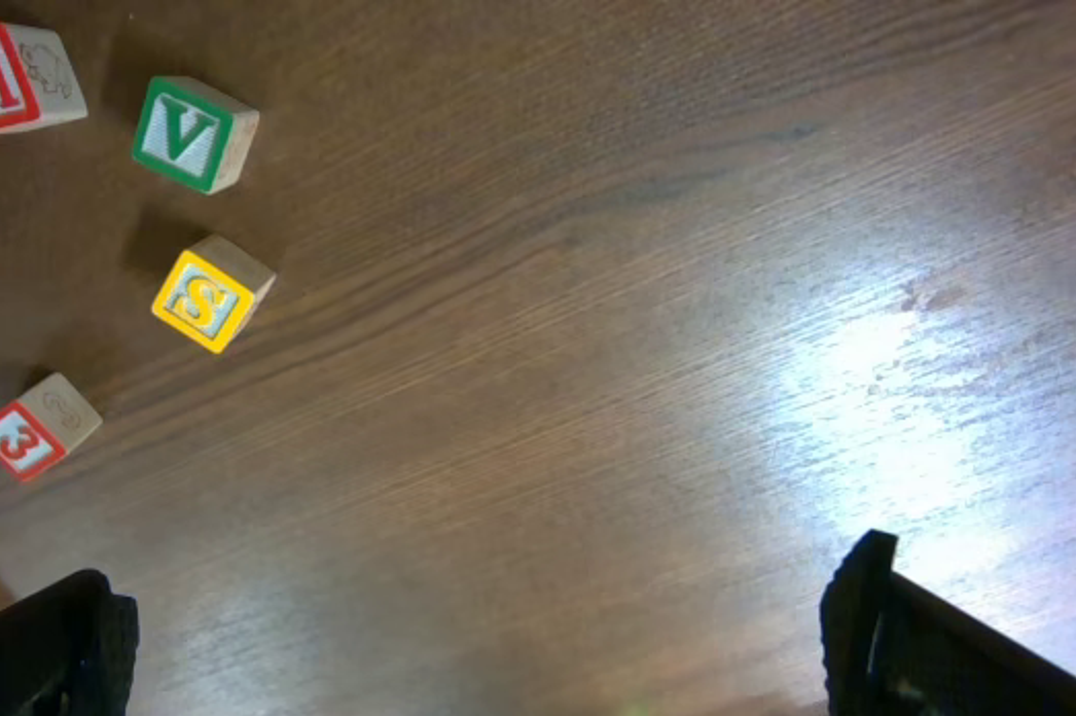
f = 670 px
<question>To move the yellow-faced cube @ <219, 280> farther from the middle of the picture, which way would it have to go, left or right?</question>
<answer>Left</answer>
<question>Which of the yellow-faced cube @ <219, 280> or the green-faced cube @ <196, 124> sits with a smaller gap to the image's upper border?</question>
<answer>The green-faced cube</answer>
